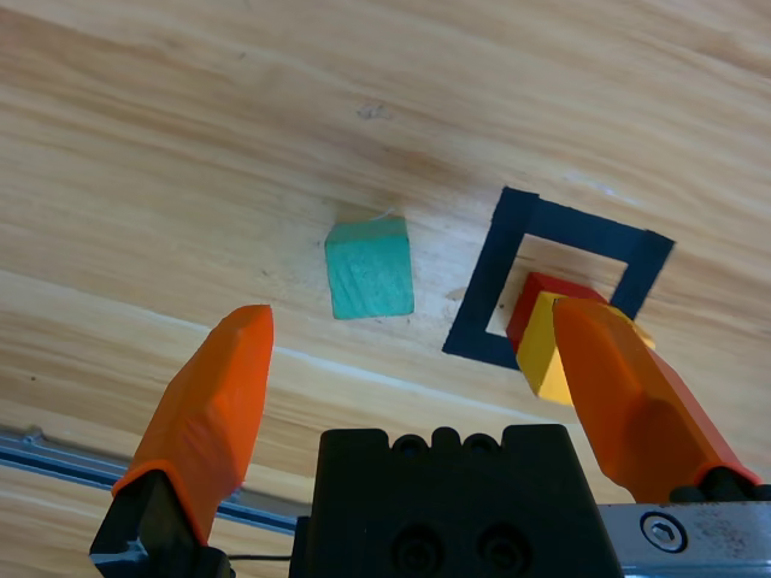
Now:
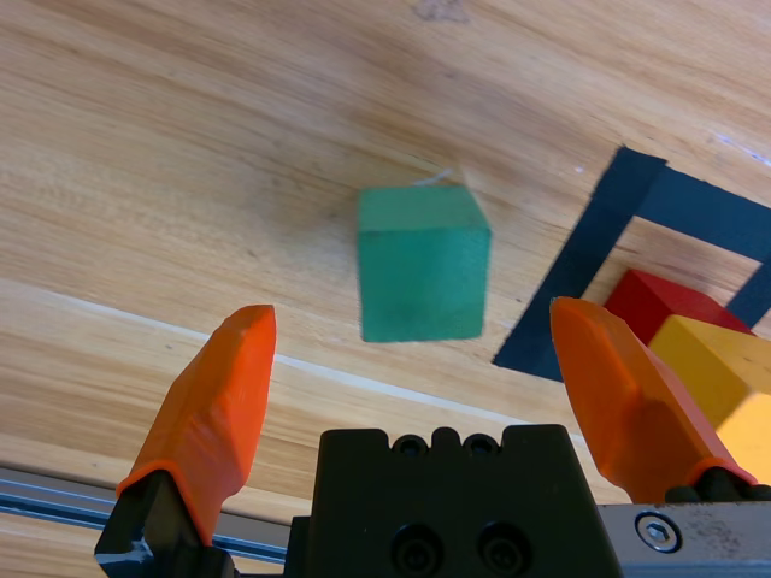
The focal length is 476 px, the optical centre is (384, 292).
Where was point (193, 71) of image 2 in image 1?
[227, 156]
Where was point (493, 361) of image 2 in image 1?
[442, 349]
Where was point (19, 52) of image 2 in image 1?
[126, 152]
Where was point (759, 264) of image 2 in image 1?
[626, 264]
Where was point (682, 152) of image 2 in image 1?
[548, 188]
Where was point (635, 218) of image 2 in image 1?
[526, 235]
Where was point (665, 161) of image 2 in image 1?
[537, 195]
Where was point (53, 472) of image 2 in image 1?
[117, 455]
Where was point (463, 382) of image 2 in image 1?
[422, 367]
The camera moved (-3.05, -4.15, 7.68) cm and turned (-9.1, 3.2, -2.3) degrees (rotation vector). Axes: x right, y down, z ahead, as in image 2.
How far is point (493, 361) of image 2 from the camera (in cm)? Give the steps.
Match in image 1: (442, 349)
Lens distortion: small
Corrected for the turn = (442, 349) rotated by (9.1, -3.2, 2.3) degrees = (414, 275)
Disparity in y = 275 - 361 = -86 px
Pixels from centre = 275 - 292 = -17 px
Depth = (focal length * move down - pixels from centre * move ahead) / disparity = (476 * (-4.15) - (-17) * 7.68) / (-86) = (-1975.4 - (-130.56)) / (-86) = -1844.84 / (-86) = 21.5 cm
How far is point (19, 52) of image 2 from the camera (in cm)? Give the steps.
Match in image 1: (126, 152)
Lens distortion: small
Corrected for the turn = (126, 152) rotated by (9.1, -3.2, 2.3) degrees = (80, 46)
Disparity in x = 80 - 19 = 61 px
Pixels from centre = 80 - 384 = -304 px
Depth = (focal length * move right - pixels from centre * move ahead) / disparity = (476 * (-3.05) - (-304) * 7.68) / 61 = (-1451.8 - (-2334.72)) / 61 = 882.92 / 61 = 14.5 cm
